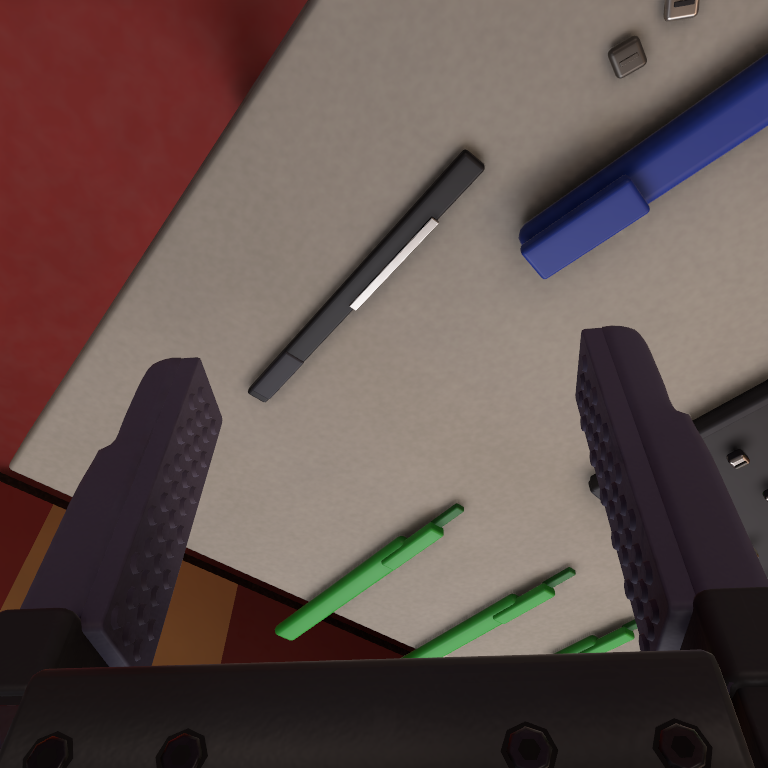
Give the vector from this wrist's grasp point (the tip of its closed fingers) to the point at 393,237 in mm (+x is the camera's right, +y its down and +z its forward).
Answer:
(4, -74, 225)

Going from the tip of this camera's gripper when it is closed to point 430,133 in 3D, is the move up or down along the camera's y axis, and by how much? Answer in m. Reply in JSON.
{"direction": "up", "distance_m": 0.117}

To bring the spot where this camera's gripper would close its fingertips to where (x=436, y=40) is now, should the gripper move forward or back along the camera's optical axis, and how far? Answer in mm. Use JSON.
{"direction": "forward", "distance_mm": 169}

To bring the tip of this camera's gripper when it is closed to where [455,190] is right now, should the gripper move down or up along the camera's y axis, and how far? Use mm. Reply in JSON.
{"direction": "up", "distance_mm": 93}

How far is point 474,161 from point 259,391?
0.626 feet

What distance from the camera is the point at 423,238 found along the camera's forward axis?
0.353 m

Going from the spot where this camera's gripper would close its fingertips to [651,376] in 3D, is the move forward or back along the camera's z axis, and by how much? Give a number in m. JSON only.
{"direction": "back", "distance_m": 0.021}

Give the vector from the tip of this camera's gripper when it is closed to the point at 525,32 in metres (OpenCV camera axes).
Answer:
(0.060, -0.150, 0.166)

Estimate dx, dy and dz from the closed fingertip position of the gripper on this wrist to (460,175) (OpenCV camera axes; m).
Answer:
(0.036, -0.099, 0.203)

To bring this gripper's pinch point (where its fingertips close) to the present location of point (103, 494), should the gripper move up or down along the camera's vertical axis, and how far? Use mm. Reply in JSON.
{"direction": "down", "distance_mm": 18}

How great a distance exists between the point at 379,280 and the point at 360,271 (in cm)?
1.1

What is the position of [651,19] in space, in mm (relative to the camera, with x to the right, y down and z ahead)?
(113, -154, 292)

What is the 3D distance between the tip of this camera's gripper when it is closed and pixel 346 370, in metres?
0.294

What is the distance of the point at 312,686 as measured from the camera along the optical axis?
6.7 centimetres

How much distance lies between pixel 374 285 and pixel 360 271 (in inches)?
0.42

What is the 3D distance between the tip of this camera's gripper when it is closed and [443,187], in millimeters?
229

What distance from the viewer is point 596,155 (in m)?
0.331

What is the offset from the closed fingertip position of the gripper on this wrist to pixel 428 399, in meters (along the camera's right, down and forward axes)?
(0.027, 0.011, 0.306)

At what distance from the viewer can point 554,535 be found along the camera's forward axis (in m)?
0.523

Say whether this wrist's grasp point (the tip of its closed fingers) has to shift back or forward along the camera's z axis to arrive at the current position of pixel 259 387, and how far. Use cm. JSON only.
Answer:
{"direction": "forward", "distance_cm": 29.4}
